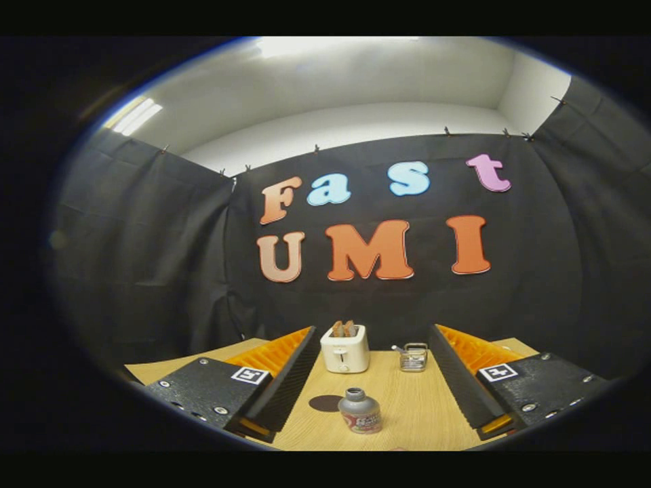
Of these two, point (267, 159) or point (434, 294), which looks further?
point (267, 159)

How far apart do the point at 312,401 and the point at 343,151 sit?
123.4cm

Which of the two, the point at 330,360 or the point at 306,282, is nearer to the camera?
the point at 330,360

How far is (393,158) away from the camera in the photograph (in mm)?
974

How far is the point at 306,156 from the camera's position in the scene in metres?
1.181

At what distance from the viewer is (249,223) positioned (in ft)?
4.079

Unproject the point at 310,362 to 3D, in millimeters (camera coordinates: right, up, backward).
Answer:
(-13, -85, -121)

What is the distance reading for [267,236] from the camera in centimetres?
117.3

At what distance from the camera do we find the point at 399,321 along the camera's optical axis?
842 millimetres

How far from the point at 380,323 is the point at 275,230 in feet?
2.418

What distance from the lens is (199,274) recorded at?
1045 millimetres

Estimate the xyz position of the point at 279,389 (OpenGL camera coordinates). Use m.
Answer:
(-0.024, -0.070, -0.074)

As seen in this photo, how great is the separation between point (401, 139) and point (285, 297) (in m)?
1.088

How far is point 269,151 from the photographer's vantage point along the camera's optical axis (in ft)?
5.039

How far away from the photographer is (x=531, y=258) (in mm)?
642

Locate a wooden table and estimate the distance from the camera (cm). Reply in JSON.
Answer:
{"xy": [416, 407], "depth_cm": 35.9}

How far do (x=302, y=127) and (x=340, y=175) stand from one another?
84.2 cm

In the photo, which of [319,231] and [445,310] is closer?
[445,310]
